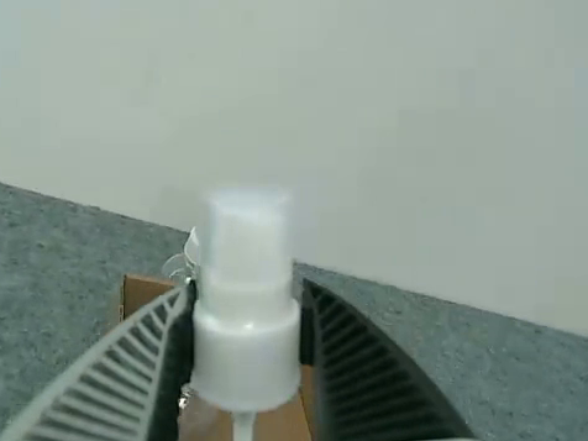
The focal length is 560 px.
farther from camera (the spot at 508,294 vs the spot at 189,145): The spot at 508,294.
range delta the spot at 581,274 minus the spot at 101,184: 12.6 cm.
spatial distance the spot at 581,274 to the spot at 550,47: 28.3 cm.
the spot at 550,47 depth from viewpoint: 48.2 cm.
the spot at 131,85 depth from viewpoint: 46.7 cm.
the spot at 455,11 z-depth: 45.8 cm.
